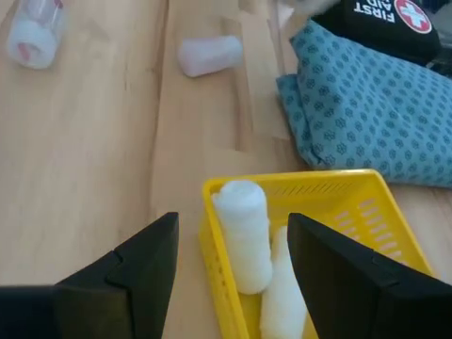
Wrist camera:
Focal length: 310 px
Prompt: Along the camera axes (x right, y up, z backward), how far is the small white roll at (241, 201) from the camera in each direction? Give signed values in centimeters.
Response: [1.8, -1.7, -17.5]

